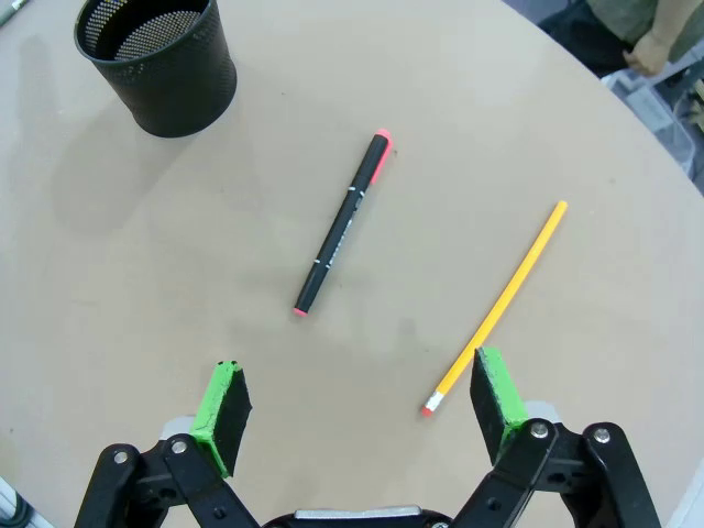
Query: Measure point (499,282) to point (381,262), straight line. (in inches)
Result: They're about 3.4 in apart.
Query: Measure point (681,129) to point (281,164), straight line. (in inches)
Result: They're about 74.8 in apart.
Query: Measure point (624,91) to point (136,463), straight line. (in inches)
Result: They're about 69.5 in apart.
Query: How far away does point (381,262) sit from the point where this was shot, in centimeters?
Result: Depth: 25.3 cm.
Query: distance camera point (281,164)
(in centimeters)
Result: It's about 25.0 cm away.
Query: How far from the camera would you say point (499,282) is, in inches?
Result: It's roughly 10.4 in from the lens.
